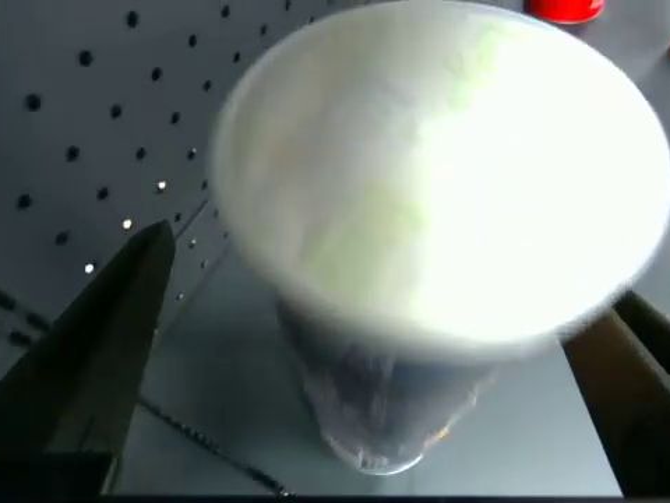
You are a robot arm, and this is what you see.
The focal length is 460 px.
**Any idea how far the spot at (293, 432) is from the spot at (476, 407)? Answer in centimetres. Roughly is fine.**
10cm

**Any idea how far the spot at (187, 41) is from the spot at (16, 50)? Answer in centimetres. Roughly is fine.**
9cm

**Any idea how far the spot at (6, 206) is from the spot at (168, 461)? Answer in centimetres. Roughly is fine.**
15cm

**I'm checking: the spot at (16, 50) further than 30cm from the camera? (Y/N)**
N

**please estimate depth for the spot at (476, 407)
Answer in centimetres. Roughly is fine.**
25cm

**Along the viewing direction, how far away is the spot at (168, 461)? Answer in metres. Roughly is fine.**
0.24m

